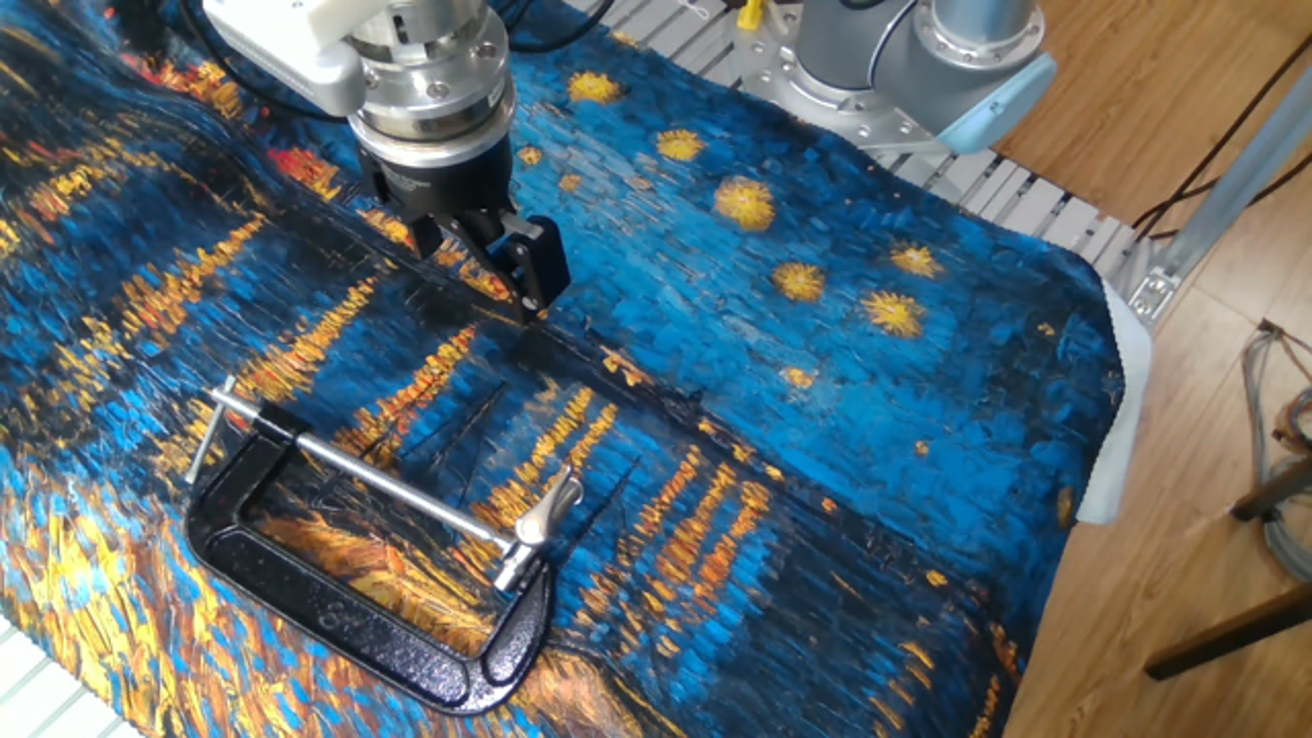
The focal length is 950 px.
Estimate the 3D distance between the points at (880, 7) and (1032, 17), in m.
0.155
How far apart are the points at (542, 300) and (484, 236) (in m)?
0.050
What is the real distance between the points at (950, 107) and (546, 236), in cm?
49.6
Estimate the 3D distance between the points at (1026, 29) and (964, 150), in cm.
12.7
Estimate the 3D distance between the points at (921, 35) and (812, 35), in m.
0.146
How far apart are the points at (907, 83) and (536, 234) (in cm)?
51.0
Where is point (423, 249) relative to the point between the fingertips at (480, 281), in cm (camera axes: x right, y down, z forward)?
-4.0, -2.3, 0.1
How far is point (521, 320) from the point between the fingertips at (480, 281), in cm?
5.1
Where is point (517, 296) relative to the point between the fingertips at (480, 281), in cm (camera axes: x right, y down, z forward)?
3.4, 1.4, -5.7
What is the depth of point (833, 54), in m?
0.959
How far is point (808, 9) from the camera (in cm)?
95.5
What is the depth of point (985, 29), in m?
0.798
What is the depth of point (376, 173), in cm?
59.2
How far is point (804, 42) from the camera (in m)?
0.986
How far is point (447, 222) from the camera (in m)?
0.558
